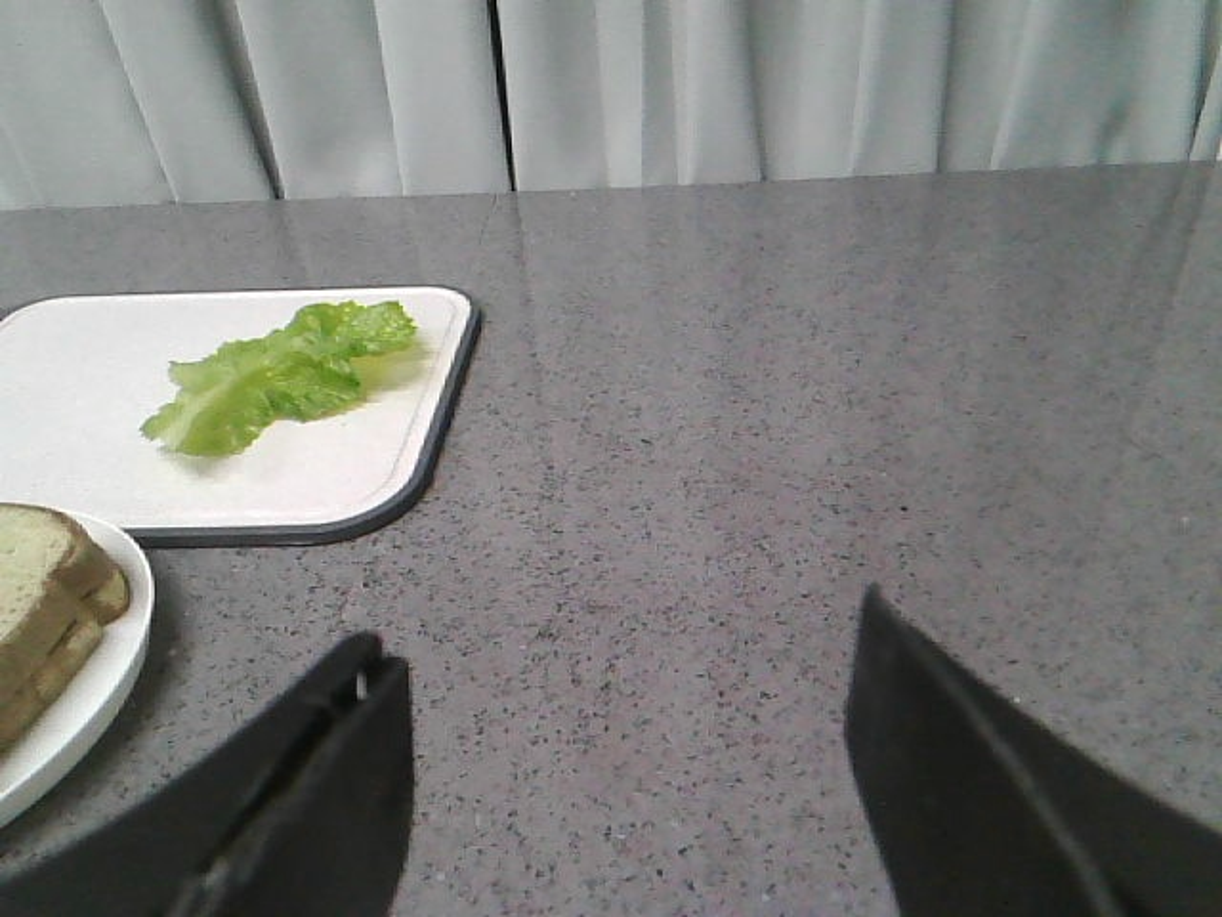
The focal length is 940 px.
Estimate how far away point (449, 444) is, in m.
0.478
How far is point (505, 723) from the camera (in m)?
0.332
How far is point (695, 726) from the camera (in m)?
0.326
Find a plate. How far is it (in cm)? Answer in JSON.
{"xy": [79, 717], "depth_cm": 33.8}
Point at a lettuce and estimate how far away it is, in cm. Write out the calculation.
Location: (294, 373)
Endpoints: (141, 432), (413, 323)
Size in the image = sqrt((413 - 141)^2 + (432 - 323)^2) = 293 px
Physical size ≈ 14.9 cm
Depth = focal length * physical size / size in the image = 940 * 14.9 / 293 = 47.8 cm
